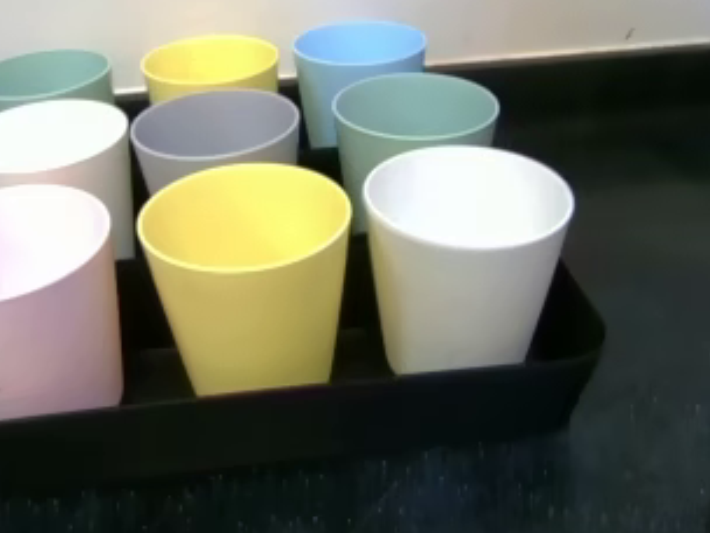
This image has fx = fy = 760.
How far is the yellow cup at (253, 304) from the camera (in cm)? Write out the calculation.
True size ≈ 8.6 cm
Endpoints: (237, 164), (263, 387)
Size in pixels = √((263 - 237)² + (387 - 164)²) = 225 px
Depth = focal length · true size / size in pixels = 760 · 8.6 / 225 = 29.0 cm
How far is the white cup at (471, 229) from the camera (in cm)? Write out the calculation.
True size ≈ 8.4 cm
Endpoints: (464, 147), (484, 366)
Size in pixels = √((484 - 464)² + (366 - 147)²) = 220 px
Depth = focal length · true size / size in pixels = 760 · 8.4 / 220 = 29.0 cm
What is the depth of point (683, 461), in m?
0.276
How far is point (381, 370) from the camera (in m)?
0.324
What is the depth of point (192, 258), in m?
0.294
